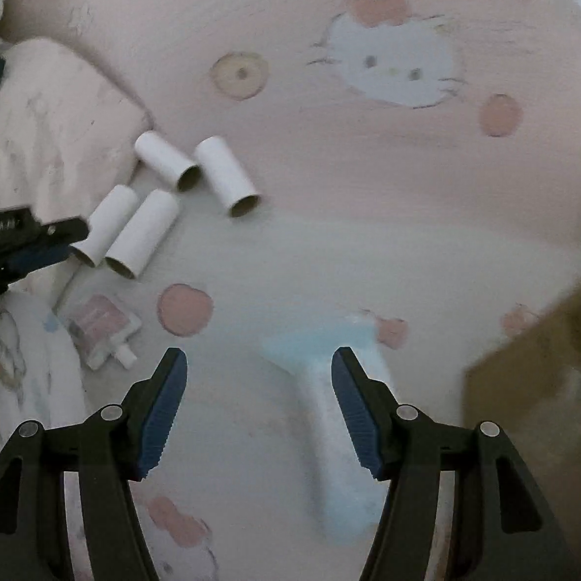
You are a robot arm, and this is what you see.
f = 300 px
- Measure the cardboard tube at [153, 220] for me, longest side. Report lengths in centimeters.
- 10.3 centimeters.
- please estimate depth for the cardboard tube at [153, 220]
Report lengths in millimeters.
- 304 millimeters.
